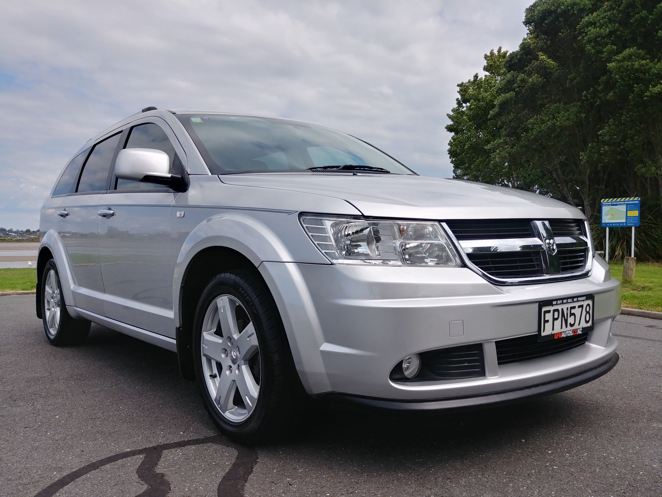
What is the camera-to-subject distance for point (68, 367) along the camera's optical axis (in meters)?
4.48

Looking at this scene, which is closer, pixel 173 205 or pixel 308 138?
pixel 173 205

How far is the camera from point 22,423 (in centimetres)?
319

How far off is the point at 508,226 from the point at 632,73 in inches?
814

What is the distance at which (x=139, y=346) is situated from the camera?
5.26 m

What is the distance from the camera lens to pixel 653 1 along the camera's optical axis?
20.1 metres

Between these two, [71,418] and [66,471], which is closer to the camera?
[66,471]

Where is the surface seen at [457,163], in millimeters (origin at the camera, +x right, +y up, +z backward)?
(7997, 5394, -37375)

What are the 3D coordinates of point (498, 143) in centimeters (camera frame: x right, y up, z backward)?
(777, 487, -2748)

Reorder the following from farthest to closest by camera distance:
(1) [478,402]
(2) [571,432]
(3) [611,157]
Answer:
1. (3) [611,157]
2. (2) [571,432]
3. (1) [478,402]

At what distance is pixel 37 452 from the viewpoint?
2.76m

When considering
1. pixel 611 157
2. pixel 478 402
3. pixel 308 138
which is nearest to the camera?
pixel 478 402

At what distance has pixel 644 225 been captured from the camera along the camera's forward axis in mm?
19656

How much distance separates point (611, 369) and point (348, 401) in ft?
6.12

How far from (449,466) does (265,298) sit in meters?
1.06

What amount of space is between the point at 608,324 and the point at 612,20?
72.1ft

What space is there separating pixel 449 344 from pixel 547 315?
0.52 metres

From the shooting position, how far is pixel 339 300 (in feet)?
7.56

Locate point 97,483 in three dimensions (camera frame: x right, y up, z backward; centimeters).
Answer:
(-94, -95, -239)

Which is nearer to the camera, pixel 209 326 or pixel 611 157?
pixel 209 326

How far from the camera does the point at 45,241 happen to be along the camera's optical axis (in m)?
5.18

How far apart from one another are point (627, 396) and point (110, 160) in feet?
12.6

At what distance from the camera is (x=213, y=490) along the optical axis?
2.30m
